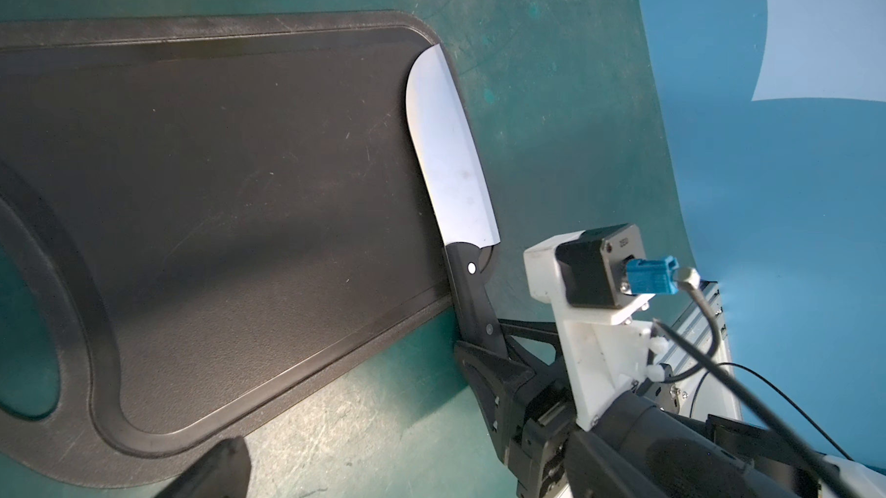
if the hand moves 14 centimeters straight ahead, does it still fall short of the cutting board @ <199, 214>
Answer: no
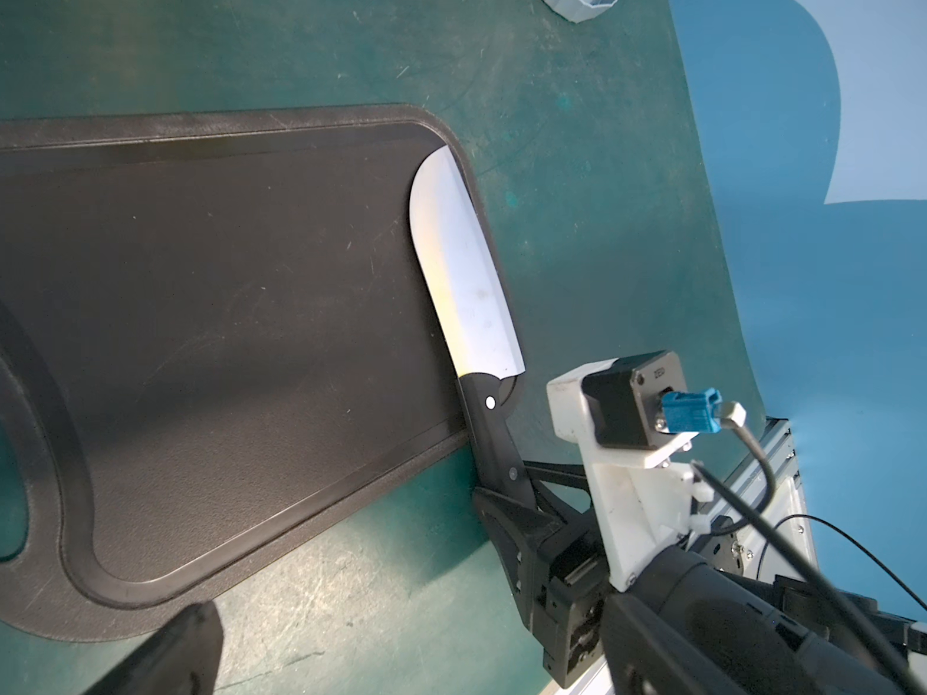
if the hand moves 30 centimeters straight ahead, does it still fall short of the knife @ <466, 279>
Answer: no
